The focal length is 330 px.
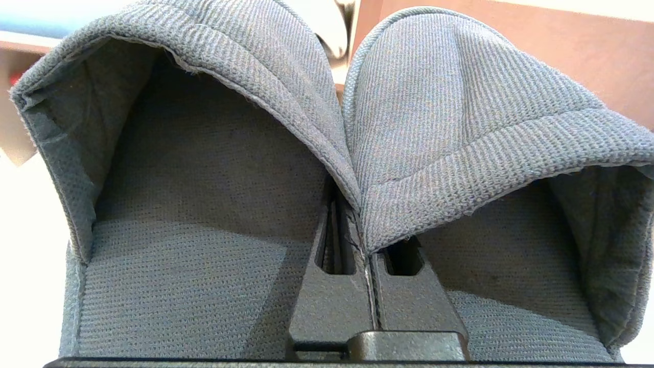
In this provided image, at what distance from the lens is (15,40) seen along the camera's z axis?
0.590m

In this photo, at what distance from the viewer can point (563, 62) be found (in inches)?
43.02
